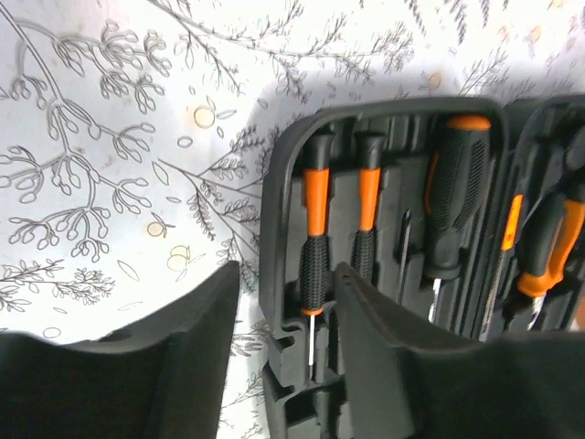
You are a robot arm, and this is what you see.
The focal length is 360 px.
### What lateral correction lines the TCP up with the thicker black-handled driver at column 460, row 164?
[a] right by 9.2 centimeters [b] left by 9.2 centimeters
[a]

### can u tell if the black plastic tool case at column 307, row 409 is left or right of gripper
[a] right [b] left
[a]

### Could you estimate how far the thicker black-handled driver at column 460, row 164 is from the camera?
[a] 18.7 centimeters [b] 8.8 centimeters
[a]

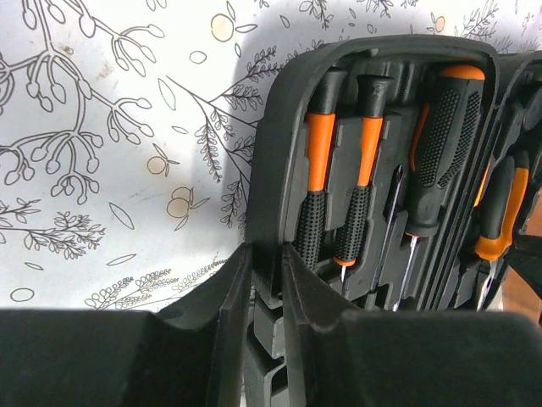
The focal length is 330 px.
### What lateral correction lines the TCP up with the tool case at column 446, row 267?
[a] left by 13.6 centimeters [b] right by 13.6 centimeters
[b]

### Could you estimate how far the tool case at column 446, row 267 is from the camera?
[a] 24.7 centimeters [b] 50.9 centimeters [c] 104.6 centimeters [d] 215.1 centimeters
[a]

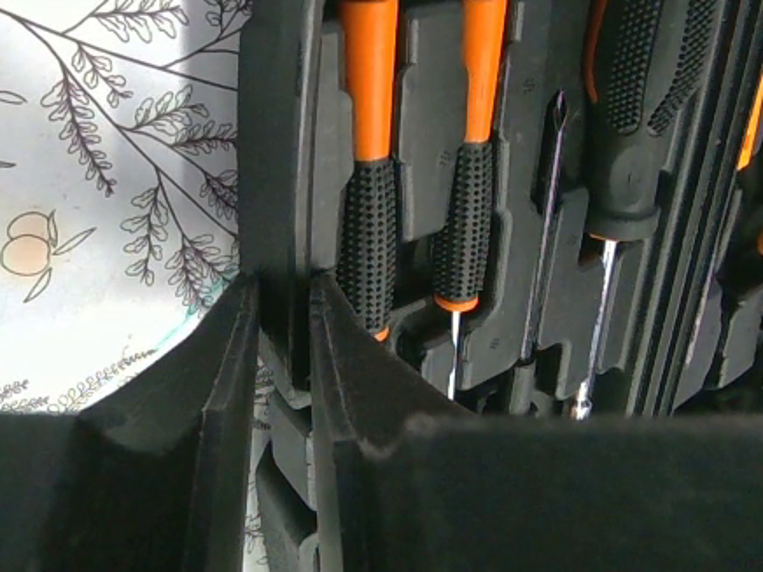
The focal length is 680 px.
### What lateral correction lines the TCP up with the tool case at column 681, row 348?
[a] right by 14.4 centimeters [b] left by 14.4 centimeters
[a]

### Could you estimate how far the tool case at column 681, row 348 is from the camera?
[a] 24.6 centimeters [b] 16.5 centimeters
[a]

